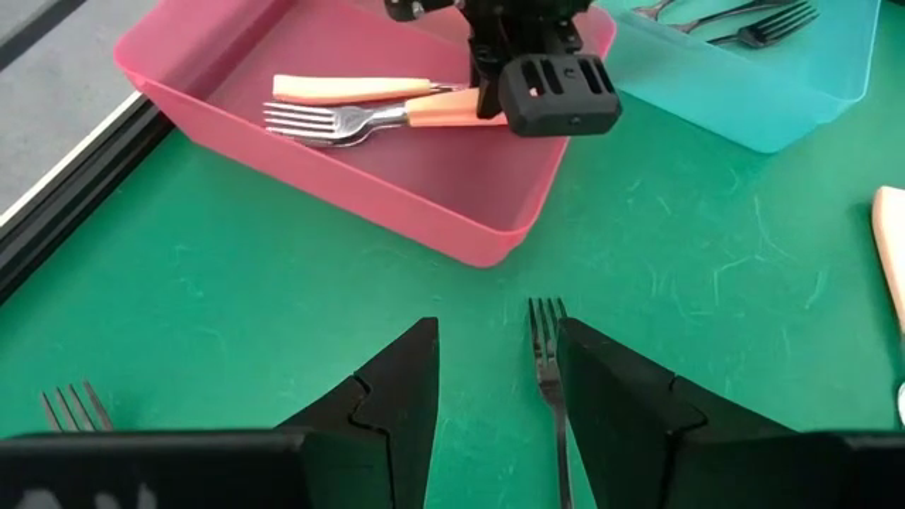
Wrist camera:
Lining up the fingers on the dark fork @ (546,352) means moving them 4.2 cm right and 8.8 cm down.
In the gripper's forward direction, the gap from the tips to the dark fork @ (546,352) measures 13.8 cm.
